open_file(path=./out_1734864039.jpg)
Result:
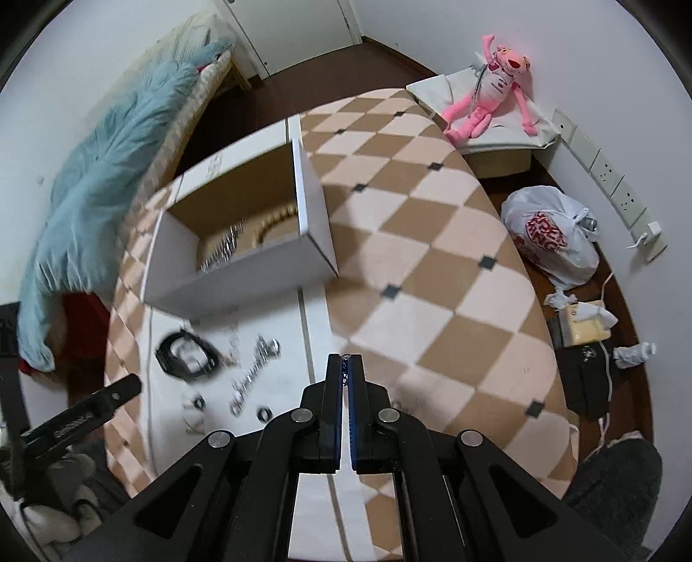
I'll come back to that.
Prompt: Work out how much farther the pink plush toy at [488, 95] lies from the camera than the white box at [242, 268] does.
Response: 32.9 centimeters.

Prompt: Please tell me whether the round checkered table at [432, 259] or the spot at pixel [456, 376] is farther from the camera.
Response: The round checkered table at [432, 259].

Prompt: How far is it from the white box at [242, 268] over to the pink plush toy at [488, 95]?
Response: 81.0 centimeters.

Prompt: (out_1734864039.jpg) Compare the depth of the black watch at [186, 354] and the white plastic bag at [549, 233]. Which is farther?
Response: The white plastic bag.

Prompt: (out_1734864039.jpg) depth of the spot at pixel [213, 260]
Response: 28.4 centimeters.

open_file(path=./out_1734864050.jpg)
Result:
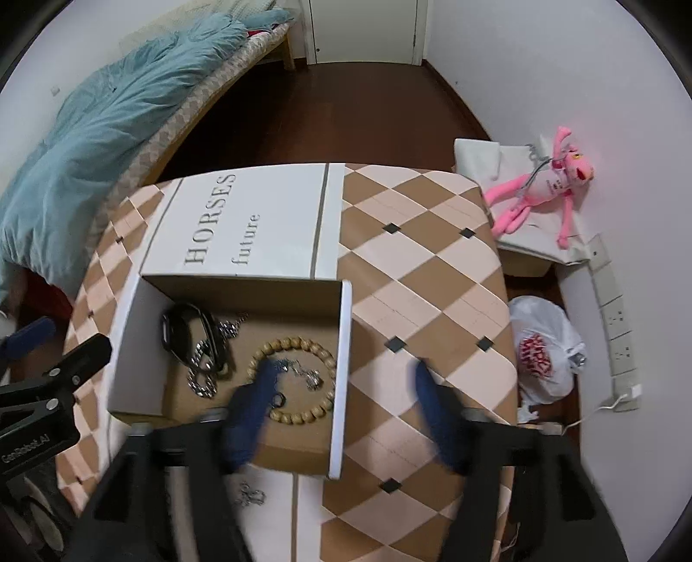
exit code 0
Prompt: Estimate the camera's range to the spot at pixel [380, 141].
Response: 103.5 centimeters.

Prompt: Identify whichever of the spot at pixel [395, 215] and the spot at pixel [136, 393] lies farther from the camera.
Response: The spot at pixel [395, 215].

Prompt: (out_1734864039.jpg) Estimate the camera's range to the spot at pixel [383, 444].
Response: 7.0 centimeters.

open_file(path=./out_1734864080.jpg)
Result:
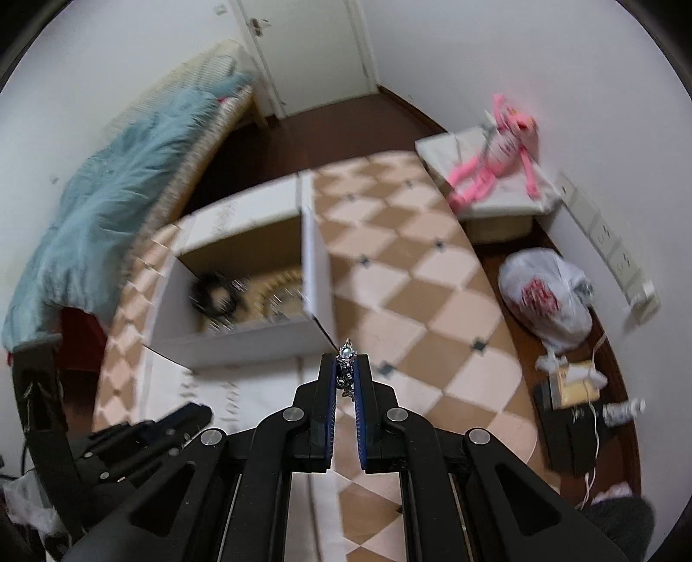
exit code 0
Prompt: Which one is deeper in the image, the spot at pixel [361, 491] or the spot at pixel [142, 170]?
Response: The spot at pixel [142, 170].

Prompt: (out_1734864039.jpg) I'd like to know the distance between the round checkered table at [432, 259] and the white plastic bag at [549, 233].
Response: 44.2 centimeters.

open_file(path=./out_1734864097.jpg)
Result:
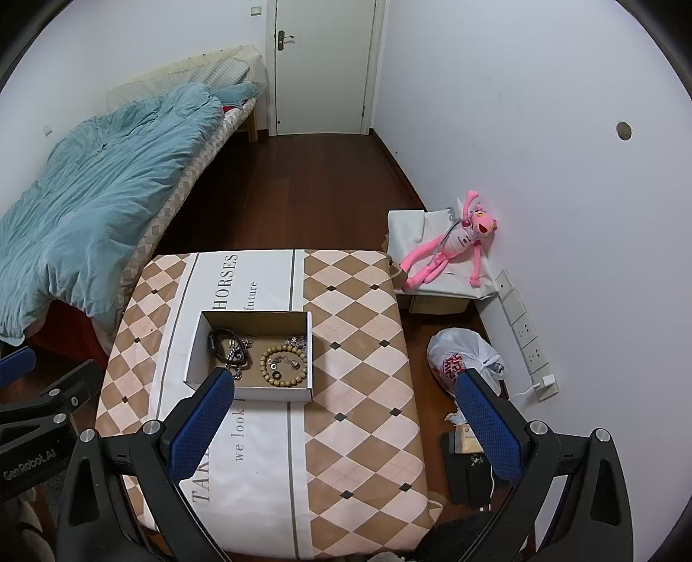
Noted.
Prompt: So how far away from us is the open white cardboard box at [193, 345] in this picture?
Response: 34.3 centimeters.

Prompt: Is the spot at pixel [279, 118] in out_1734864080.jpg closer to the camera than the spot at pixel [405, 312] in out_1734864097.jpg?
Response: No.

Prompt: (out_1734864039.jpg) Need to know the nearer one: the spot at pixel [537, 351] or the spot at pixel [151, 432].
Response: The spot at pixel [537, 351].

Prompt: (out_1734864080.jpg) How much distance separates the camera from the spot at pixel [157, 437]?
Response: 13.1 centimeters.

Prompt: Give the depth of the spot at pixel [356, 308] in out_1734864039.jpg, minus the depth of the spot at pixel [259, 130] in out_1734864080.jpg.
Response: -174.1 centimeters.

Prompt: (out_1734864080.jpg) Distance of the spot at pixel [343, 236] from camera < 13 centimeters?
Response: No.

